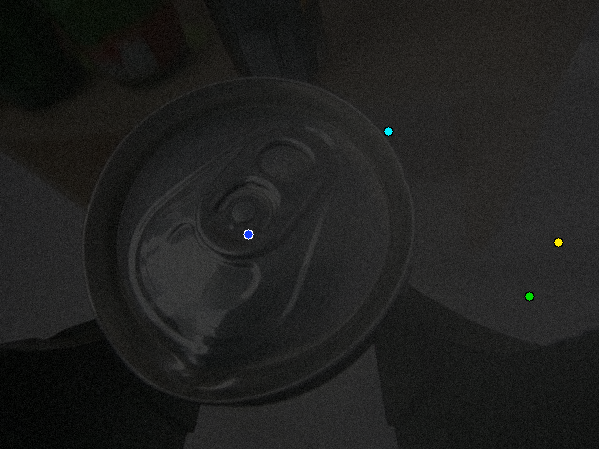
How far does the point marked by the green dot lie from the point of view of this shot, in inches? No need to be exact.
13 inches

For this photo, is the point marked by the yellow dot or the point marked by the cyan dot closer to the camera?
the point marked by the yellow dot

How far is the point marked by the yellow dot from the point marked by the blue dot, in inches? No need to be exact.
14 inches

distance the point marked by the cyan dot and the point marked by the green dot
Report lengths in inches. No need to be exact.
10 inches

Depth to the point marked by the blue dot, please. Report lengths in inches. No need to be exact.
4 inches

